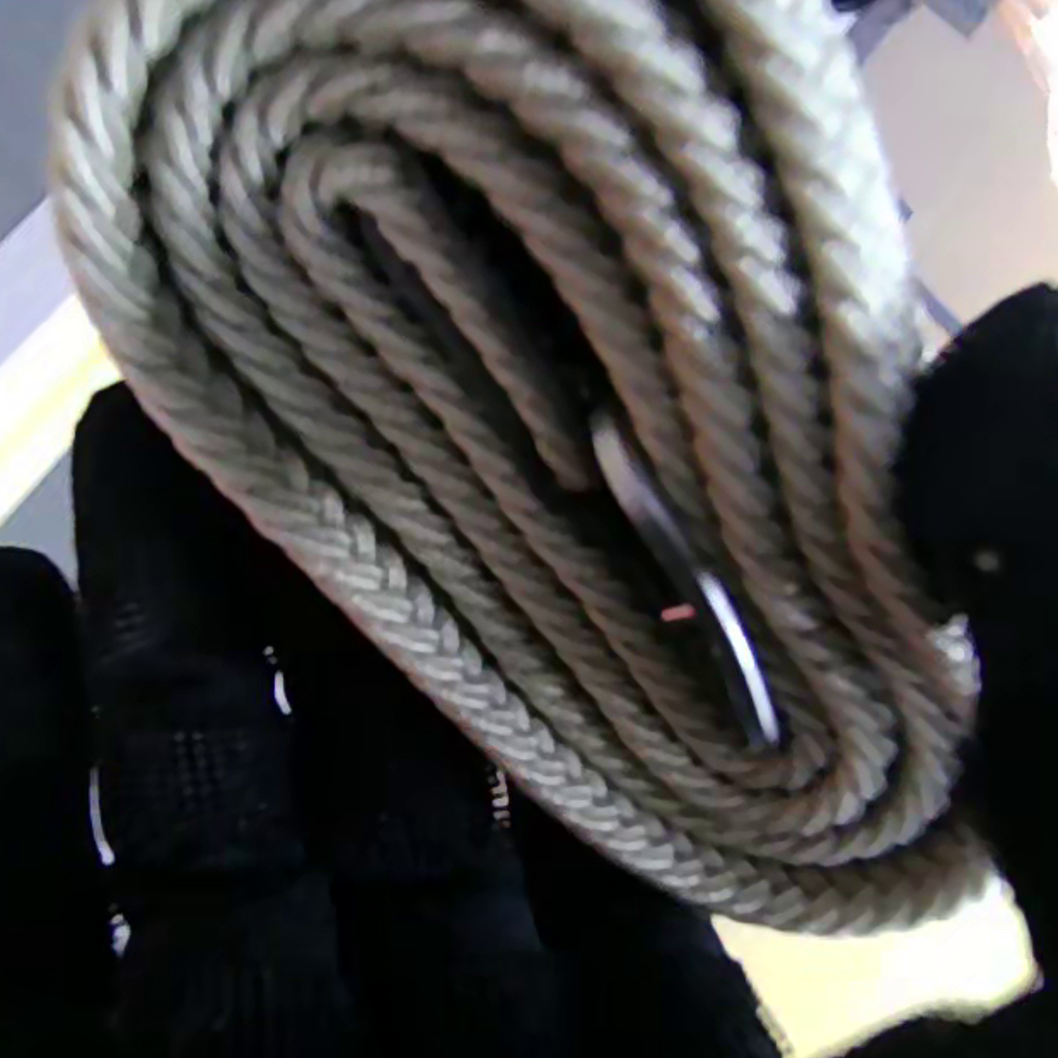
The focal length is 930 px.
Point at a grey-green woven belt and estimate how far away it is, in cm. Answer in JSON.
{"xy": [652, 133], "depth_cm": 6.8}
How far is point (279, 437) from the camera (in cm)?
8.8
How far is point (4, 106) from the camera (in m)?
0.36
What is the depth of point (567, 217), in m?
0.07
